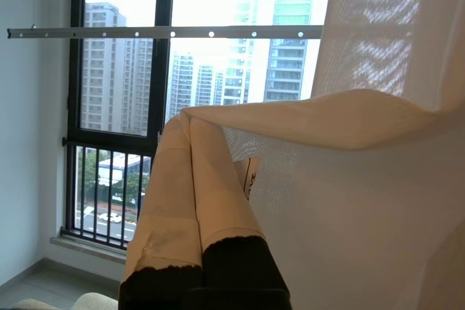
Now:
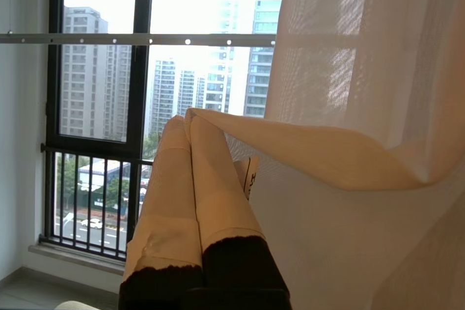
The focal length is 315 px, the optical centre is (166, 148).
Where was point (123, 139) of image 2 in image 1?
[143, 134]
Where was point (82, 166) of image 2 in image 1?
[101, 161]
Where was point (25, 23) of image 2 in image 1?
[47, 18]
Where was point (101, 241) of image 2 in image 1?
[121, 235]
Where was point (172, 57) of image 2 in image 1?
[190, 52]
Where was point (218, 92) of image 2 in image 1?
[237, 87]
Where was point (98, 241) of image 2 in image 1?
[118, 235]
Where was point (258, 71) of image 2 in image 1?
[278, 66]
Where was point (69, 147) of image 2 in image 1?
[90, 141]
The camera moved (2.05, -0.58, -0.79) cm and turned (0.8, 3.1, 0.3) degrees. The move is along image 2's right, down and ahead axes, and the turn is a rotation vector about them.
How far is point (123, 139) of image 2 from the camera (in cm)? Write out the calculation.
In image 1: (143, 134)
Lens distortion: small
Corrected for the turn = (143, 134) rotated by (-0.8, -3.1, -0.3) degrees = (126, 139)
Parallax in x = 126 − 123 = 3 px, too small to triangulate
Depth ≈ 228.2 cm
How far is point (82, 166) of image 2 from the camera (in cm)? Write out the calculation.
In image 1: (101, 161)
Lens distortion: small
Corrected for the turn = (101, 161) rotated by (-0.8, -3.1, -0.3) degrees = (83, 166)
Parallax in x = 83 − 82 = 1 px, too small to triangulate
Depth ≈ 238.6 cm
